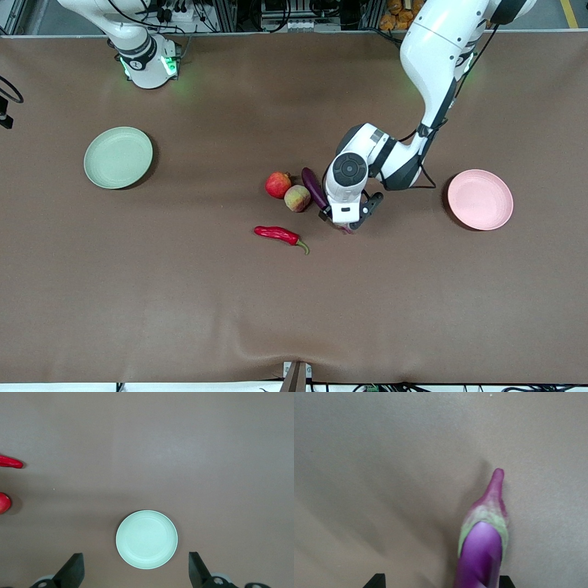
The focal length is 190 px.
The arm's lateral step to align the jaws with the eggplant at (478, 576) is 1.1 inches to the right.
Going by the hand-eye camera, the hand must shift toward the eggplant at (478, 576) up.
